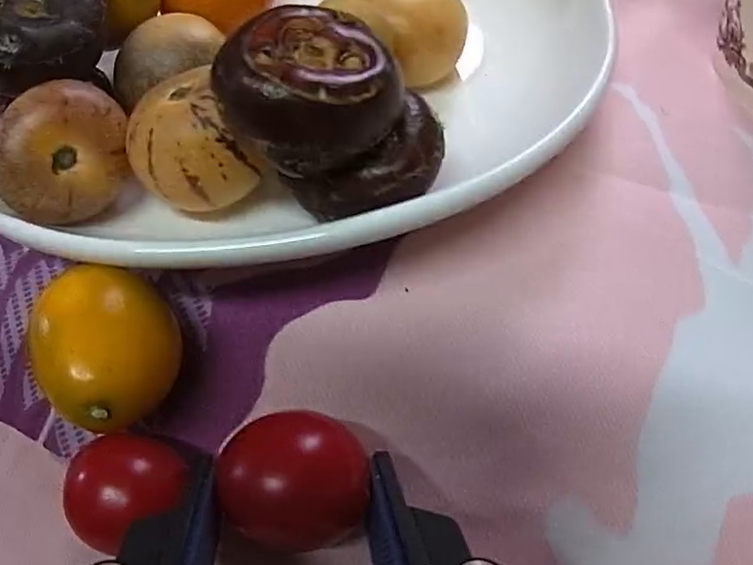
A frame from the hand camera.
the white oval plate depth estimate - 159 mm
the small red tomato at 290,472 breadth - 32 mm
